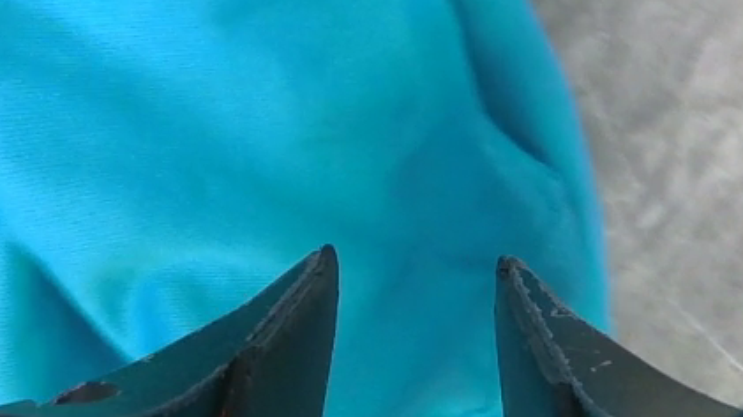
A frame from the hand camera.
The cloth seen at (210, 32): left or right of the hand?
Going by the photo, left.

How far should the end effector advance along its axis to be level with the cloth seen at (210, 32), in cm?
Something like 5.1 centimetres.

